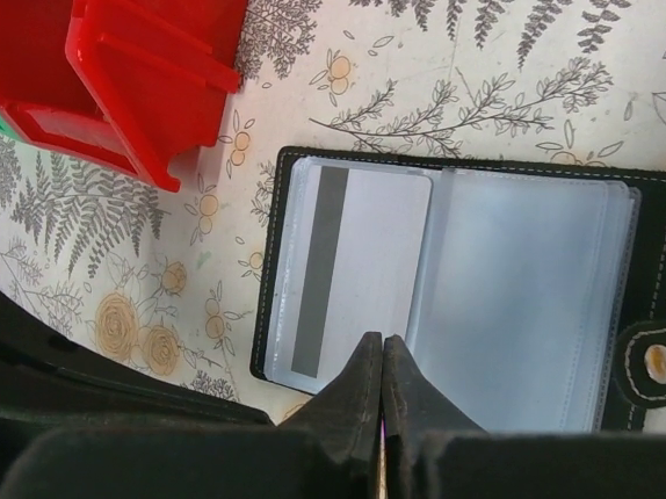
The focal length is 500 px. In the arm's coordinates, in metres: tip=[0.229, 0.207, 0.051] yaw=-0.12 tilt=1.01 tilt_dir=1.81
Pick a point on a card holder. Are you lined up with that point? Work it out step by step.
Card holder: at (574, 215)
Where the gripper would land, going straight down: (436, 337)
Offset right in the image ≈ 0.050 m
Offset up in the image ≈ 0.040 m
Image right, in the arm's axes = (cos(yaw), sin(yaw)) = (cos(-0.12), sin(-0.12)) = (0.993, -0.120)
Image up, in the arm's axes = (-sin(yaw), cos(yaw)) = (0.120, 0.993)
Move = offset right × image right + offset up × image up = 0.050 × (0.993, -0.120) + 0.040 × (0.120, 0.993) = (0.054, 0.034) m
Target = tip + move = (0.229, 0.207) + (0.054, 0.034) = (0.283, 0.241) m
Distance to move = √(0.054² + 0.034²) = 0.064 m
Lined up (within 0.02 m)? 0.064 ≥ 0.02, so no
